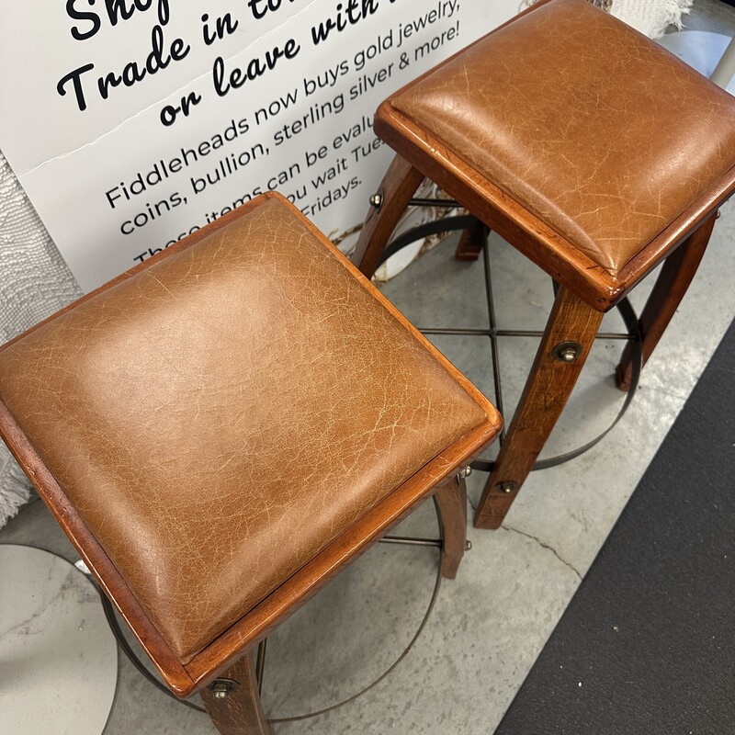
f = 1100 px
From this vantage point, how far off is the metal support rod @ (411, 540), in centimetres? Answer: 161.1 cm
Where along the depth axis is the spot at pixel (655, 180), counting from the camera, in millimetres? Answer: 1243 mm
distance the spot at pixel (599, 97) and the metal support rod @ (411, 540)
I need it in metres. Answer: 0.686 m
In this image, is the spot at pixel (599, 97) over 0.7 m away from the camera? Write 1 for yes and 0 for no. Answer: 1
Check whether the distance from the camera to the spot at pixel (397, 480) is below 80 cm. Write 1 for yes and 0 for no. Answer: 0
